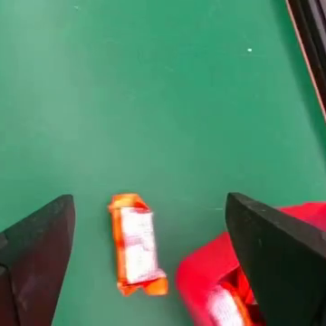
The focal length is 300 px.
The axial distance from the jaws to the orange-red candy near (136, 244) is 0.08 m.
